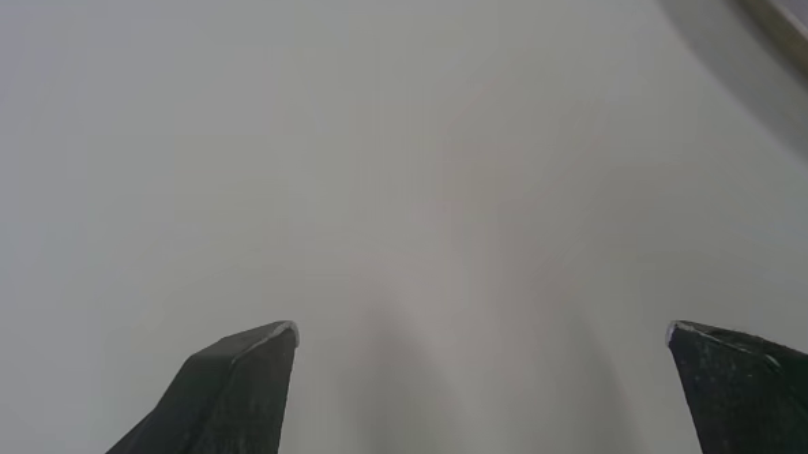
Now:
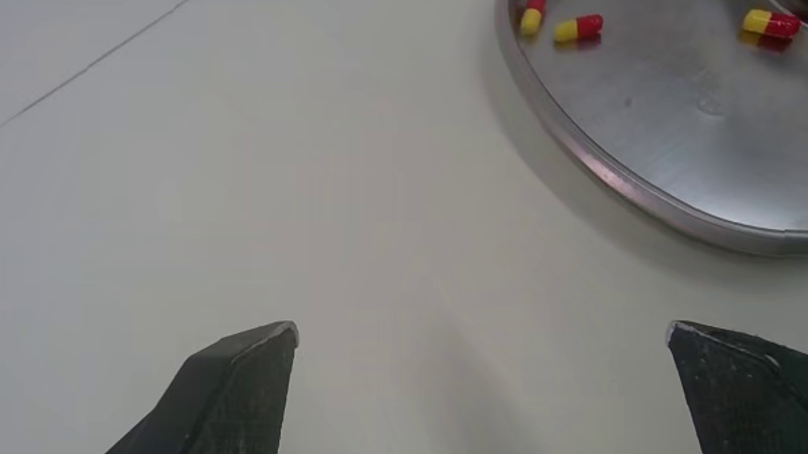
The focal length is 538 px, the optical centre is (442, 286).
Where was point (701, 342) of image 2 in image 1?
on the gripper
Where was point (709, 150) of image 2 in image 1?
out of view
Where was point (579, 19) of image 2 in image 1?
out of view
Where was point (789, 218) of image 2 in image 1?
out of view
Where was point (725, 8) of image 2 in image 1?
out of view
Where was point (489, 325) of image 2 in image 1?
[600, 273]
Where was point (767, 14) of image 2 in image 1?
out of view
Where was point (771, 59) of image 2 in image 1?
out of view
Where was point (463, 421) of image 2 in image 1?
[560, 403]
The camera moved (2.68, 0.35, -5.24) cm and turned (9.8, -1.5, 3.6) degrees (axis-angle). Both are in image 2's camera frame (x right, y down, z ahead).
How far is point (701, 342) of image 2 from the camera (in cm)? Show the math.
In image 1: it moves with the camera, so can't triangulate
Estimated depth ~ 9.0 cm
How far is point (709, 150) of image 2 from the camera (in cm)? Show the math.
In image 1: out of view, so can't triangulate
Estimated depth ~ 19.3 cm
